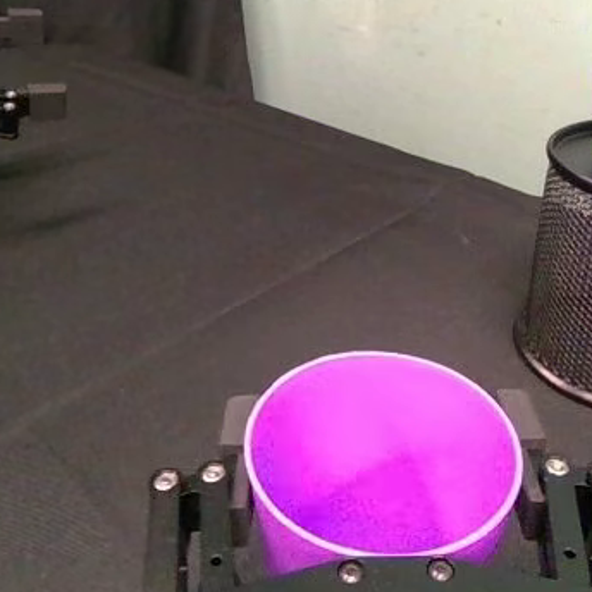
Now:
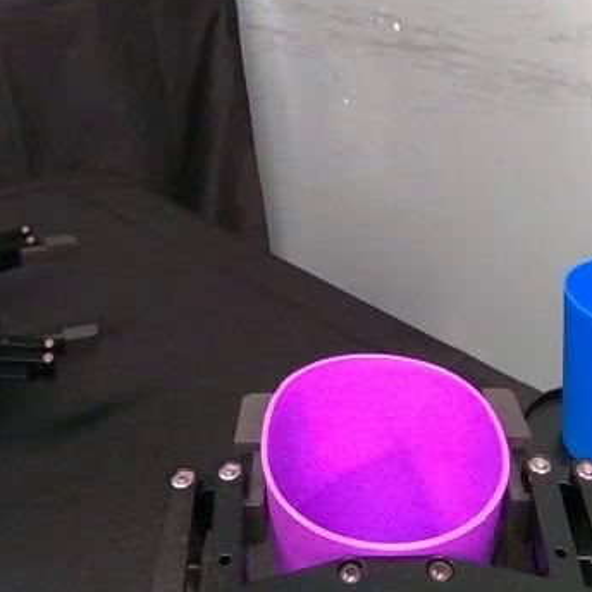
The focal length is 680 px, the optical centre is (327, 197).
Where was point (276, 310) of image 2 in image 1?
[265, 143]
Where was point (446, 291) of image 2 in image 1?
hidden
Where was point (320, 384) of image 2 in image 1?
moved
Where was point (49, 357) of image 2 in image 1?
[10, 106]
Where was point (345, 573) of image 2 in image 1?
on the gripper
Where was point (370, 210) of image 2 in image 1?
[363, 95]
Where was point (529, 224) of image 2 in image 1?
[530, 91]
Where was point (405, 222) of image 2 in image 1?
[399, 104]
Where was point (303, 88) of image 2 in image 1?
out of view
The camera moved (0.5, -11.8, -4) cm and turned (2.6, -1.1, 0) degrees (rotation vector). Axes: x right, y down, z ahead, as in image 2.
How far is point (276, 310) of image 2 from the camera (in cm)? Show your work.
Same point in image 1: (265, 143)
Lens distortion: small
Without the rotation = (265, 143) rotated by (-2.6, 1.1, 0) degrees = (278, 174)
Disparity in y = 174 - 310 = -136 px
Pixels from centre = 174 - 197 = -23 px
Depth = (focal length · move down - pixels from centre · move ahead) / disparity = (680 · (-11.8) - (-23) · (-4)) / (-136) = (-8024 - 92) / (-136) = -8116 / (-136) = 59.7 cm
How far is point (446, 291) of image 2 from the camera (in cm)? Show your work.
Same point in image 1: hidden, so can't triangulate
Estimated depth ≈ 93.2 cm
